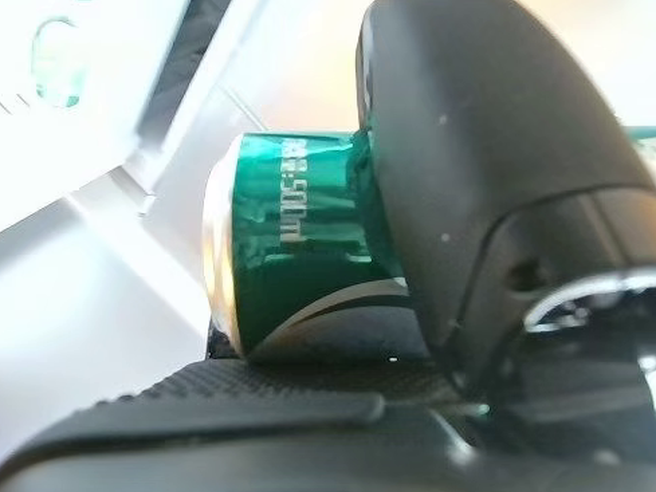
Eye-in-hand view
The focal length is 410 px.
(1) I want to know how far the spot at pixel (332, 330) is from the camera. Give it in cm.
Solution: 8.8 centimetres
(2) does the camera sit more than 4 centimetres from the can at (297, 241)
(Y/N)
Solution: Y
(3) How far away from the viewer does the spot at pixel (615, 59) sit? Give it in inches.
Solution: 10.3 inches
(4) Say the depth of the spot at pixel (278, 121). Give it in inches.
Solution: 17.1 inches
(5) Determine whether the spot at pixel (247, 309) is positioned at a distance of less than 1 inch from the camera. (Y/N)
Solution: N
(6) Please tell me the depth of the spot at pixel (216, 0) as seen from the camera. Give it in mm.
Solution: 437 millimetres
